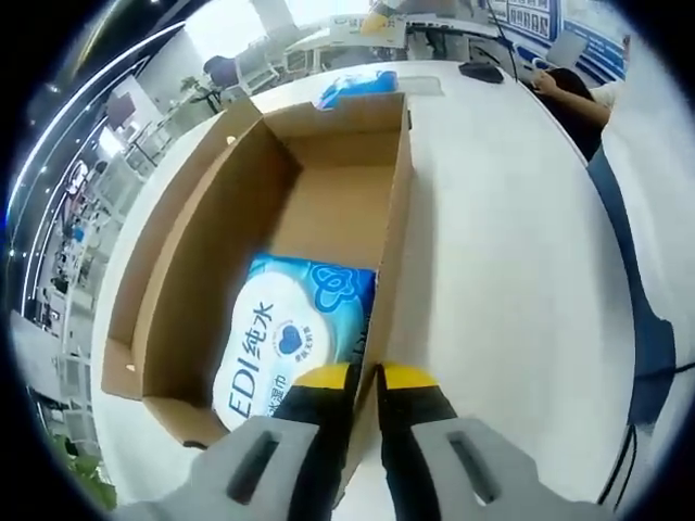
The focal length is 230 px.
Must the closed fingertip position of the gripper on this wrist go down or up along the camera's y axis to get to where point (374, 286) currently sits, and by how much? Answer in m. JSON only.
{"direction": "up", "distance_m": 0.036}

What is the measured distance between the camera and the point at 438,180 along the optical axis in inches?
8.65

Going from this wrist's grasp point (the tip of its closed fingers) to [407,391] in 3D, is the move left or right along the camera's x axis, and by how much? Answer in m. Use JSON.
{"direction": "right", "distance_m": 0.021}

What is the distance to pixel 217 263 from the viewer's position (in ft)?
0.57

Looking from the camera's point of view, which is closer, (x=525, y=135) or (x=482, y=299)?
(x=482, y=299)

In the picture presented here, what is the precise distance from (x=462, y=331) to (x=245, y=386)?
15.4 centimetres

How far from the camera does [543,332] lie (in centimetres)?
13.7

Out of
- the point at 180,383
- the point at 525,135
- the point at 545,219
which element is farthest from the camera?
the point at 525,135

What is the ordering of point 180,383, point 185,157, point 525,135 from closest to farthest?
point 180,383
point 525,135
point 185,157

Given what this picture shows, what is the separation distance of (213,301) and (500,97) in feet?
1.73

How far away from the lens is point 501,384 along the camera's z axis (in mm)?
131

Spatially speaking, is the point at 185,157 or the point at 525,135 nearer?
the point at 525,135

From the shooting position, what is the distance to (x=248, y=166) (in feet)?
0.64

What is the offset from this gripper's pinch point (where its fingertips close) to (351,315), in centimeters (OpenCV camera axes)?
(-0.3, -2.1, 0.3)

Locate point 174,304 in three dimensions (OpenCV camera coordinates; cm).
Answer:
(-14.3, 3.2, 13.1)

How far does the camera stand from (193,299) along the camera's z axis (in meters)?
0.15

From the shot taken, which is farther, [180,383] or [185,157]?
[185,157]

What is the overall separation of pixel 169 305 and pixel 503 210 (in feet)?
1.00

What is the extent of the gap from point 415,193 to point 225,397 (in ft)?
0.78

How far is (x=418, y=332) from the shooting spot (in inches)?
6.46

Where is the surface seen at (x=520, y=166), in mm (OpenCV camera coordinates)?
(191, -115, 207)

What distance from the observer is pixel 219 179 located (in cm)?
16.6

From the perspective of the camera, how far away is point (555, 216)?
17.3 centimetres

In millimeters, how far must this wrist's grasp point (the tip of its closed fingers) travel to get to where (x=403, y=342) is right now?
53

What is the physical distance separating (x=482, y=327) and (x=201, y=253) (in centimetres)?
23.2

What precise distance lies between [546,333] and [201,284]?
0.29 metres

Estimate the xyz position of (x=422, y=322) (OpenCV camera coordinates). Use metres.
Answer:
(0.047, 0.046, 0.166)
